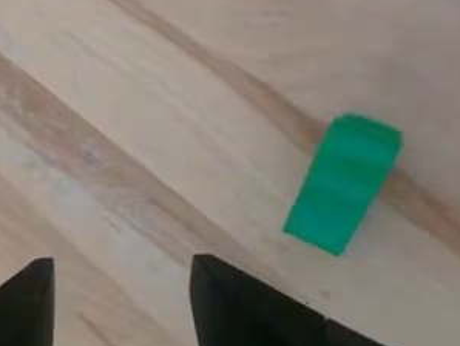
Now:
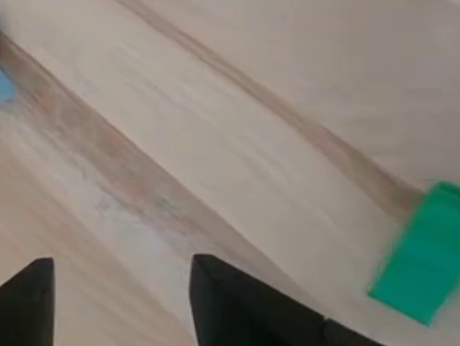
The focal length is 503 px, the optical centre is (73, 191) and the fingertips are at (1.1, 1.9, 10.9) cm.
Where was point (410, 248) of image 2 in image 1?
[320, 181]
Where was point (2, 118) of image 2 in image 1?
out of view
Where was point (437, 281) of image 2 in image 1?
[346, 212]
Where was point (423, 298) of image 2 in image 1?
[335, 230]
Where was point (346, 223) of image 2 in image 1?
[262, 162]
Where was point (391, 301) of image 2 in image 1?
[305, 236]
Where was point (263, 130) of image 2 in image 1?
[182, 75]
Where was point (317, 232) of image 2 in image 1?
[235, 174]
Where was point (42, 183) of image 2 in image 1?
out of view
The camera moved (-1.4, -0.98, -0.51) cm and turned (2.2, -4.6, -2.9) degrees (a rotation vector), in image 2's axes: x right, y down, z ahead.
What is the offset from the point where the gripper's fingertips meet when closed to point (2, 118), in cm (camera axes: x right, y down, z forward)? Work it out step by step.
Same point in image 1: out of view, so can't triangulate
Depth by eye: about 25.3 cm
Right of the camera = (x - centre x) * depth / focal length = (2 - 73) * 25.3 / 503 = -3.6 cm
Down from the camera = (y - centre y) * depth / focal length = (118 - 191) * 25.3 / 503 = -3.7 cm
From the fingertips = (right, down, depth) - fingertips = (-3.6, -3.7, 25.3) - (1.1, 1.9, 10.9) = (-4.7, -5.6, 14.4) cm
Between the fingers? no
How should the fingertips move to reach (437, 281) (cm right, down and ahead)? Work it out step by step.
Same point in image 1: (346, 212)
Lens distortion: small, but the parallax is too slight for a reliable depth
Depth by eye: about 13.3 cm
Right of the camera: about 9.8 cm
Down from the camera: about 2.4 cm
From the fingertips = (right, down, depth) - fingertips = (9.8, 2.4, 13.3) - (1.1, 1.9, 10.9) = (8.7, 0.5, 2.4) cm
Between the fingers? no
